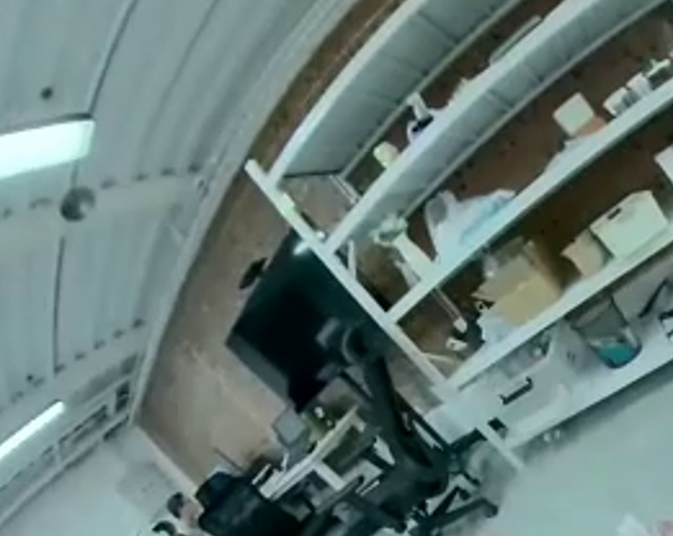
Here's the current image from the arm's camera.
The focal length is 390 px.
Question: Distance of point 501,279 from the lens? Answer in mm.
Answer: 1521 millimeters from the camera.

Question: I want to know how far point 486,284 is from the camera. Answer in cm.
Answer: I'd estimate 155.1 centimeters.

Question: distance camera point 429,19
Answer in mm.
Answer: The camera is 1627 millimeters from point 429,19.

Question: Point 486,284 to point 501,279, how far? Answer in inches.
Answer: 2.7 inches

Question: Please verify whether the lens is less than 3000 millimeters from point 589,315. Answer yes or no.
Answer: Yes.

